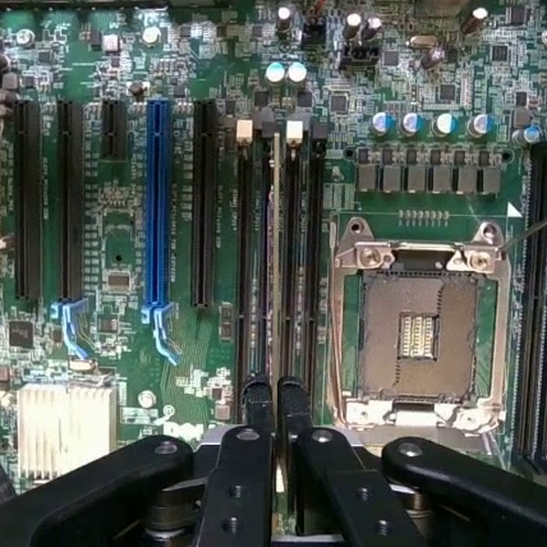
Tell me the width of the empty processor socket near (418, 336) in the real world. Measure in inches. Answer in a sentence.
Measured across, the empty processor socket near (418, 336) comes to 2.0 inches.

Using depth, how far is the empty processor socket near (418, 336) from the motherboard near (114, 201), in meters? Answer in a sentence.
The actual distance between the empty processor socket near (418, 336) and the motherboard near (114, 201) is close to 0.149 meters.

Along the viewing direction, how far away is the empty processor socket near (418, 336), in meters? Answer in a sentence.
The distance between the lens and the empty processor socket near (418, 336) is 0.221 meters.

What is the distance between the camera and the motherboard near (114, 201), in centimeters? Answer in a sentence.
From where the picture was taken, the motherboard near (114, 201) is about 23.1 centimeters away.

